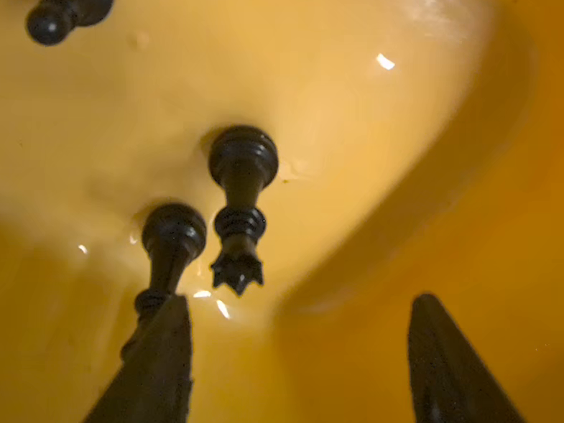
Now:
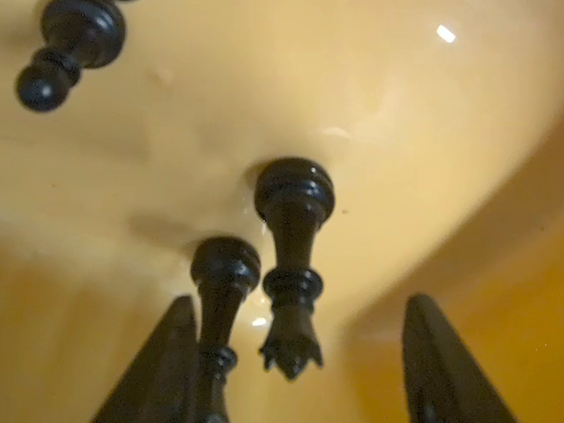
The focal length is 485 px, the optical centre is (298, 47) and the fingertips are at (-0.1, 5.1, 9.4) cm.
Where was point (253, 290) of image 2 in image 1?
[199, 250]
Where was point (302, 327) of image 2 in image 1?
[247, 251]
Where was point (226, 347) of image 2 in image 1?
[172, 294]
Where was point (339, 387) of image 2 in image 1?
[271, 360]
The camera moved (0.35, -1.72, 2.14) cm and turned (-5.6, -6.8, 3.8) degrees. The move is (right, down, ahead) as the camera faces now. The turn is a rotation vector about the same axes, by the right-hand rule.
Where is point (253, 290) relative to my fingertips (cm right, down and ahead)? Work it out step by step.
Same point in image 1: (199, 250)
Lens distortion: small
Corrected for the turn = (199, 250) rotated by (5.6, 6.8, -3.8) degrees = (272, 198)
Parallax in y = 198 - 290 = -92 px
Pixels from centre = 198 - 47 = 151 px
Depth = (focal length * move down - pixels from centre * move ahead) / parallax = (485 * (-1.72) - 151 * 2.14) / (-92) = (-834.2 - 323.14) / (-92) = -1157.34 / (-92) = 12.6 cm
Right of the camera ~ -1.2 cm
Down from the camera ~ 5.9 cm
Offset = (right, down, depth) - fingertips = (-1.2, 5.9, 12.6) - (-0.1, 5.1, 9.4) = (-1.1, 0.8, 3.2) cm
If I closed now, would that point be between the fingertips? no
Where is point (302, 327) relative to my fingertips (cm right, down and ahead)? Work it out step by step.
Same point in image 1: (247, 251)
Lens distortion: small
Corrected for the turn = (247, 251) rotated by (5.6, 6.8, -3.8) degrees = (317, 198)
Parallax in y = 198 - 327 = -129 px
Pixels from centre = 198 - 47 = 151 px
Depth = (focal length * move down - pixels from centre * move ahead) / parallax = (485 * (-1.72) - 151 * 2.14) / (-129) = (-834.2 - 323.14) / (-129) = -1157.34 / (-129) = 9.0 cm
Right of the camera ~ 0.1 cm
Down from the camera ~ 4.9 cm
Offset = (right, down, depth) - fingertips = (0.1, 4.9, 9.0) - (-0.1, 5.1, 9.4) = (0.2, -0.2, -0.4) cm
If I closed now, would that point be between the fingertips? yes
